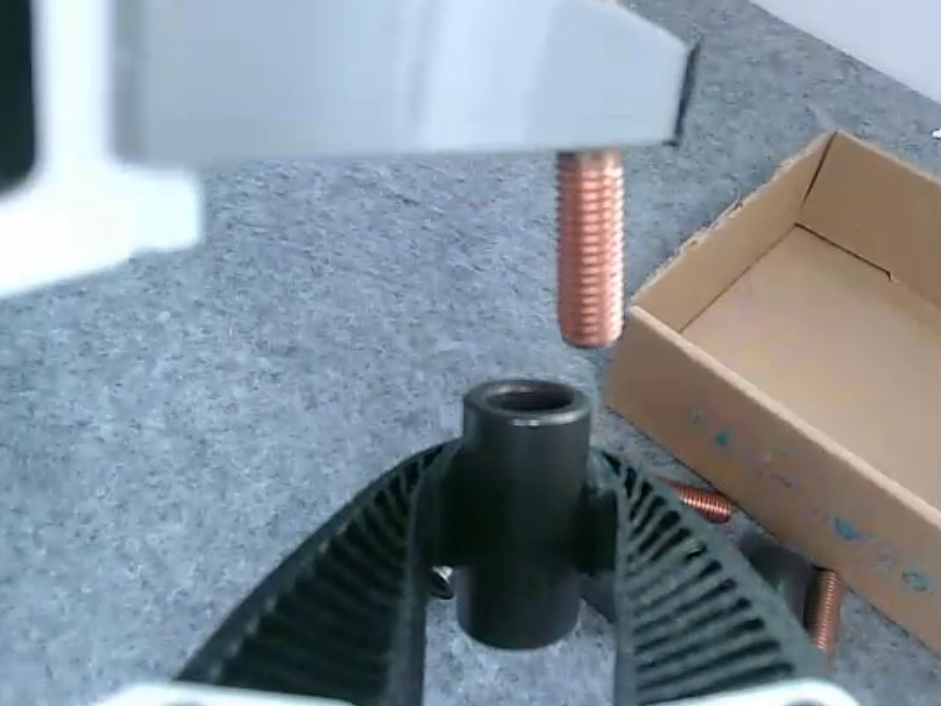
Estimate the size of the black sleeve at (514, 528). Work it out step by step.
True span ≈ 3.9 cm
Edges: (507, 647), (524, 379)
Apparent span = sqrt((524 - 507)^2 + (647 - 379)^2) = 269 px
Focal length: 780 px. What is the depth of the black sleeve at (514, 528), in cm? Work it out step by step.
Depth = focal length * true span / apparent span = 780 * 3.9 / 269 = 11.3 cm
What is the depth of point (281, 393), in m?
0.276
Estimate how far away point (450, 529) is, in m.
0.112
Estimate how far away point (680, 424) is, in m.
0.261
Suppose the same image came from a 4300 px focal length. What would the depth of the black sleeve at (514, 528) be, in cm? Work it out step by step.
Depth = focal length * true span / apparent span = 4300 * 3.9 / 269 = 62.3 cm
